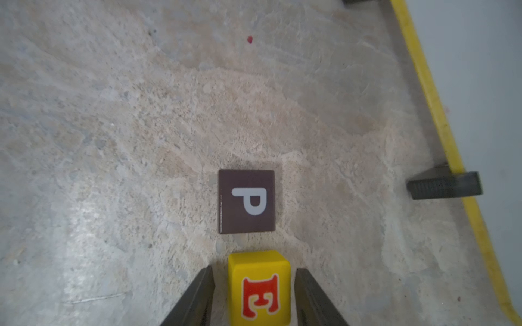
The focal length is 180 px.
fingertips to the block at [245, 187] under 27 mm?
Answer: no
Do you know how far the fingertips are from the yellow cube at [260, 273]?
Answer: approximately 18 mm
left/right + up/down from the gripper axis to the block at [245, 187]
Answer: 5 mm to the left / 38 mm up
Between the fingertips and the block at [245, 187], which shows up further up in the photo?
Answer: the block at [245, 187]
